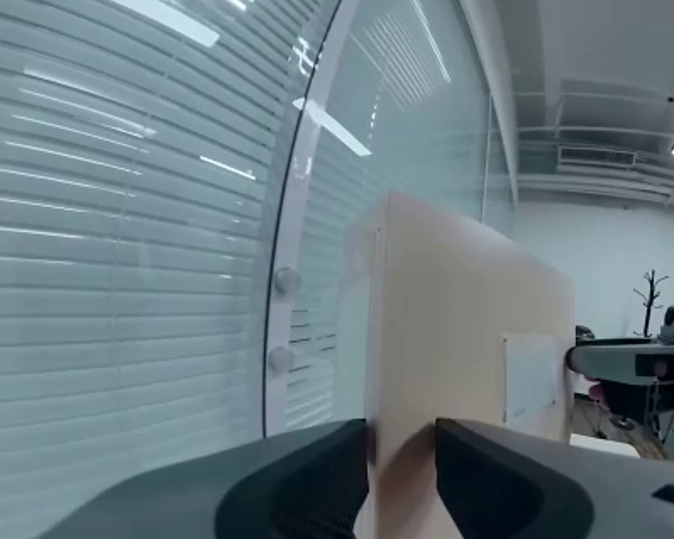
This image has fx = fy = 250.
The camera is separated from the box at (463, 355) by 10.7 centimetres.
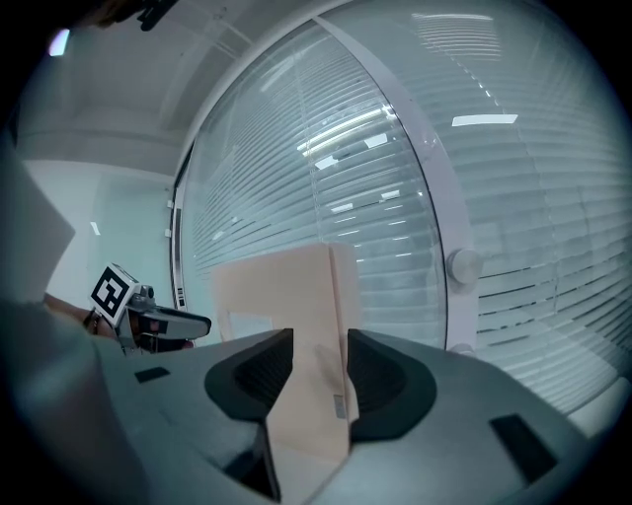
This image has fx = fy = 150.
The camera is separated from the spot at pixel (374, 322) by 17.8 centimetres.
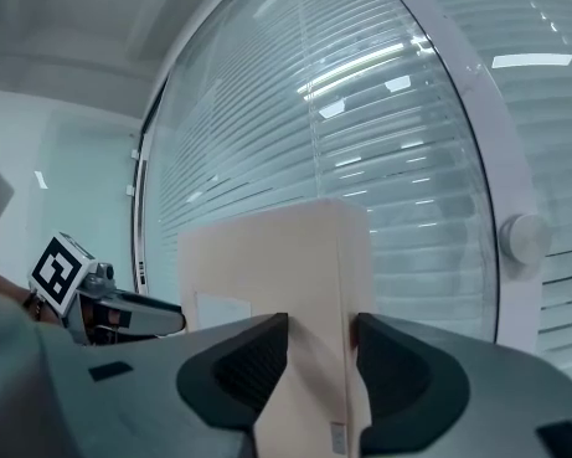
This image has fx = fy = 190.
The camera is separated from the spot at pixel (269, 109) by 26.3 centimetres.
